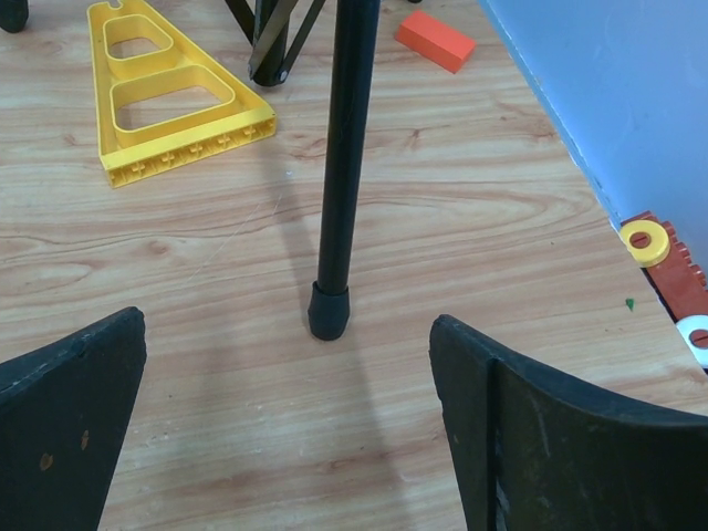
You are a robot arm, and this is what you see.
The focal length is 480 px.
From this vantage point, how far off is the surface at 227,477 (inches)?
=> 7.2 in
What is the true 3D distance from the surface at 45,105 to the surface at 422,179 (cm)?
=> 21.7 cm
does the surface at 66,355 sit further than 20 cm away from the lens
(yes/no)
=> No
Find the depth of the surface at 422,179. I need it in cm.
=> 28.3 cm
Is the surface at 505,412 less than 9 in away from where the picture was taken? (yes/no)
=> Yes
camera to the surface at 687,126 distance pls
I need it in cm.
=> 31.1 cm
